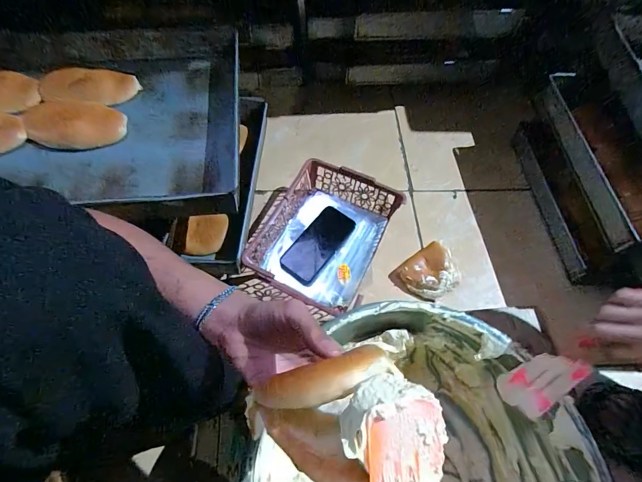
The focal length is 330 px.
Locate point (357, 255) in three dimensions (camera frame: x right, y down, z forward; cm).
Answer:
(7.5, 2.8, 68.1)

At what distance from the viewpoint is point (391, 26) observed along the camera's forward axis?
787 mm

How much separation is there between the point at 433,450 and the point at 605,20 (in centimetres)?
100.7

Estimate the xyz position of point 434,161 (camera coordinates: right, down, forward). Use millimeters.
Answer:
(290, -204, 849)

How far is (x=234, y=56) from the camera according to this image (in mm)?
657

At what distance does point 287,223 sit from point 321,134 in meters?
0.29

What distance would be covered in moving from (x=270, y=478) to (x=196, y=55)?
749mm

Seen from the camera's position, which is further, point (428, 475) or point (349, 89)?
point (349, 89)

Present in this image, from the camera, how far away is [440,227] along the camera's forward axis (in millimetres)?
746

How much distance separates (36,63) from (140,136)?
32.3 cm

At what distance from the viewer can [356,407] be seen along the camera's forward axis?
0.617 feet

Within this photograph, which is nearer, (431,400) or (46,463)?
(431,400)

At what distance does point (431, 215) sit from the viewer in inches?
29.98

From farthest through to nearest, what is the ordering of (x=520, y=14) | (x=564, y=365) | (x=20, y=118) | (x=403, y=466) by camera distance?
(x=520, y=14)
(x=20, y=118)
(x=564, y=365)
(x=403, y=466)

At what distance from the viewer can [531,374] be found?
0.42 metres

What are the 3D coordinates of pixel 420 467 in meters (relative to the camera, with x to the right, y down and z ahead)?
(0.058, 0.133, 0.195)

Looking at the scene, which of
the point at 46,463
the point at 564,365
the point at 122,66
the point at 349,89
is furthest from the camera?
the point at 349,89

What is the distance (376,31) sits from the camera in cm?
79.2

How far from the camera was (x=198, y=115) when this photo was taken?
61.9cm

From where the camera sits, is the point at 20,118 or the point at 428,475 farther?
the point at 20,118

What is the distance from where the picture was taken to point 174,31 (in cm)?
65.7

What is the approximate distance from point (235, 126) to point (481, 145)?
630 millimetres

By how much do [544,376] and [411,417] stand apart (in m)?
0.33
